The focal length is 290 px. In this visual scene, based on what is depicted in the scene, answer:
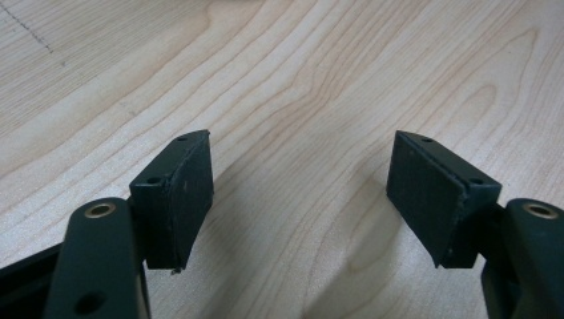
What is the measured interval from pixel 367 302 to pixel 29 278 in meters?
0.09

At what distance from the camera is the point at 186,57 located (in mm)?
133

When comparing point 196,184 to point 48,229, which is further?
point 48,229

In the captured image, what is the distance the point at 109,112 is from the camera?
119 millimetres

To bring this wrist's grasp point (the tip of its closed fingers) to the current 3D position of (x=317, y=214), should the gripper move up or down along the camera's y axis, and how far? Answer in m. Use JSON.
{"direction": "down", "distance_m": 0.024}

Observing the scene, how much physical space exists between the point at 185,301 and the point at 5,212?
72 mm

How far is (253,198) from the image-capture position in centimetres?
10.4

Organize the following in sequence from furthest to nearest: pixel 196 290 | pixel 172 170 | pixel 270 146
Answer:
pixel 270 146
pixel 196 290
pixel 172 170

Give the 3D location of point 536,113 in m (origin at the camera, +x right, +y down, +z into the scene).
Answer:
(0.108, -0.020, 0.122)

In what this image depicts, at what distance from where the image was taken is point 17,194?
0.339 feet

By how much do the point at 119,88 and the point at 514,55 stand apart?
18.2 centimetres

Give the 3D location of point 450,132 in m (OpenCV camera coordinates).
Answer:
(0.069, -0.011, 0.117)

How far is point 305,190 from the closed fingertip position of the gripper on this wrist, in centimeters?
1.7

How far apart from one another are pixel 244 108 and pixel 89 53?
0.260 ft

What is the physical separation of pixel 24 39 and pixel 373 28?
168mm

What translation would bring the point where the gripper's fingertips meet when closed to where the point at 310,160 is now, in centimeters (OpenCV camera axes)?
(0.6, 0.5, 0.3)

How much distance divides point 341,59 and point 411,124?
0.144 ft

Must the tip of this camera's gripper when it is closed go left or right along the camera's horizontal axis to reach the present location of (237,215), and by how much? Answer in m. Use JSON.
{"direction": "left", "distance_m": 0.020}

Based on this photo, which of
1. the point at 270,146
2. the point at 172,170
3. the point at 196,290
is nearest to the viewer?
the point at 172,170

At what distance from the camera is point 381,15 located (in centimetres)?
14.7

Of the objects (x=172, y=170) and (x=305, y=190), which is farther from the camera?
(x=305, y=190)

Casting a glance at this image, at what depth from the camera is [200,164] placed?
0.08m

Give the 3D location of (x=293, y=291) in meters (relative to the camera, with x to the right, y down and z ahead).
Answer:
(0.004, 0.042, 0.091)

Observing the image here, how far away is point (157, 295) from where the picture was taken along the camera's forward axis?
90 millimetres

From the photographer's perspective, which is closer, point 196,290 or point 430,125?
point 196,290

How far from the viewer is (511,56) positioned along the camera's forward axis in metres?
0.14

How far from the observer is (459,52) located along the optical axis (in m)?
0.14
